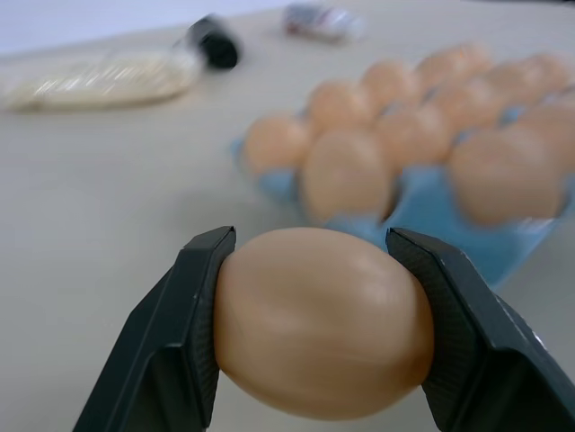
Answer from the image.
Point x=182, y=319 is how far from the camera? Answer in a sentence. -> The range from the camera to point x=182, y=319 is 2.4 in.
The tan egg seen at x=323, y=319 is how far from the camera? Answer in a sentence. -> The range from the camera to the tan egg seen at x=323, y=319 is 2.6 in.
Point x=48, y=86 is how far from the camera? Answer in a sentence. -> The range from the camera to point x=48, y=86 is 12.0 in.
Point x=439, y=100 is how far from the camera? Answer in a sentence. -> The range from the camera to point x=439, y=100 is 7.5 in.
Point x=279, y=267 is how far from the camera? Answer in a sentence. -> The range from the camera to point x=279, y=267 is 2.9 in.
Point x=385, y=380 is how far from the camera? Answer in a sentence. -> The range from the camera to point x=385, y=380 is 2.5 in.
